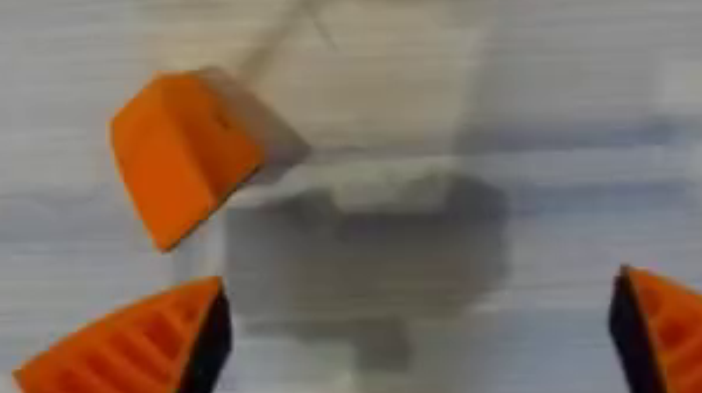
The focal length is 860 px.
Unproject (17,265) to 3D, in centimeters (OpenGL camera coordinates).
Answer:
(-11.8, -2.5, -30.9)

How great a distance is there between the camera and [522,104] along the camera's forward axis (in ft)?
0.965

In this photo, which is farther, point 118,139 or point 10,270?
point 10,270

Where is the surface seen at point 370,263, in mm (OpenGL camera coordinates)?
(7, -24, -306)

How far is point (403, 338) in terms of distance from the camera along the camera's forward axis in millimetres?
310

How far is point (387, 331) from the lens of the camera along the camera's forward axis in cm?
31.0

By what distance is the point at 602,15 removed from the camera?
0.288 meters

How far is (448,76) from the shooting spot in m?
0.293

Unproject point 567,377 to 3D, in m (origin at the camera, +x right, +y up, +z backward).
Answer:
(0.080, -0.068, -0.311)

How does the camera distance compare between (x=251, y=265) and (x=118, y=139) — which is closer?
(x=118, y=139)

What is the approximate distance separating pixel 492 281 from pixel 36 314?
0.165 m

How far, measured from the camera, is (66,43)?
0.970 ft

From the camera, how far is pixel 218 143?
24.7cm

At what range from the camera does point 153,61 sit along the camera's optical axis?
0.970 feet

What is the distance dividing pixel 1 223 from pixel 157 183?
114 mm

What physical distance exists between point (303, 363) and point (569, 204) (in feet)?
0.369

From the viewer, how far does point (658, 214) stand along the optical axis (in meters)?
0.299

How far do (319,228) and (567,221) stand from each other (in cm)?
8.8

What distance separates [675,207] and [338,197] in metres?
0.119

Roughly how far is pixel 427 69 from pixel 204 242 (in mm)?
99
